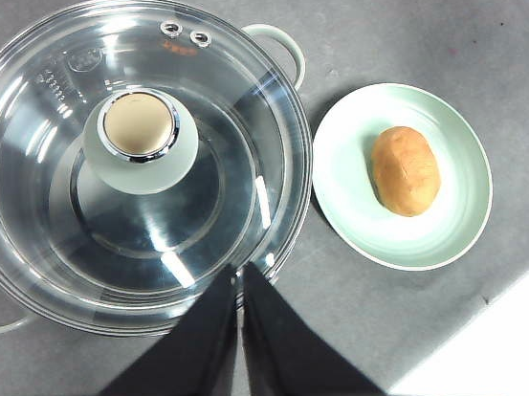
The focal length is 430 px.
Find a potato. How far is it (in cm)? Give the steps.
Pixel: (404, 164)
Edges: (391, 128), (418, 213)
Size in the image = sqrt((418 - 391)**2 + (213 - 128)**2) = 89 px
True size ~ 9.2 cm
Distance = focal length * true size / size in the image = 430 * 9.2 / 89 = 44.4 cm
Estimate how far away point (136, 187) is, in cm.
26.5
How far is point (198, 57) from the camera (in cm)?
33.5
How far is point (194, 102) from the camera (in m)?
0.416
